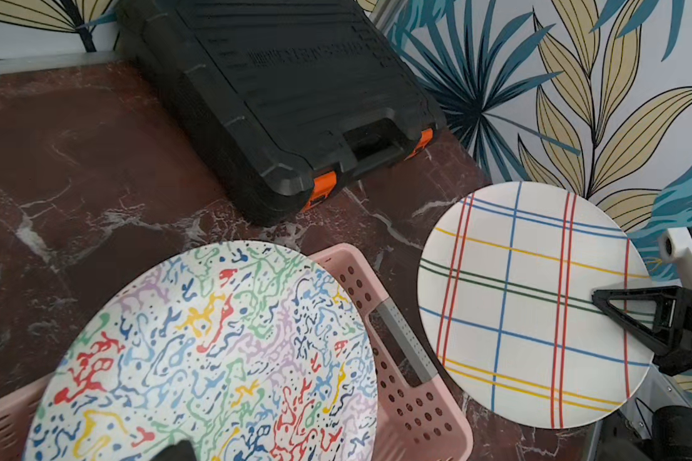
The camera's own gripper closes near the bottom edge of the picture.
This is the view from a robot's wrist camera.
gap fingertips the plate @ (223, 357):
9.8 in
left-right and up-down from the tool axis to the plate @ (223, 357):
4.9 in left / 5.2 in down
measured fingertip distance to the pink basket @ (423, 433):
13.3 in
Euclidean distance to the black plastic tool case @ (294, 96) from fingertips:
17.6 in
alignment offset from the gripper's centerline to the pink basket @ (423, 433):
1.1 in right / 10.3 in down
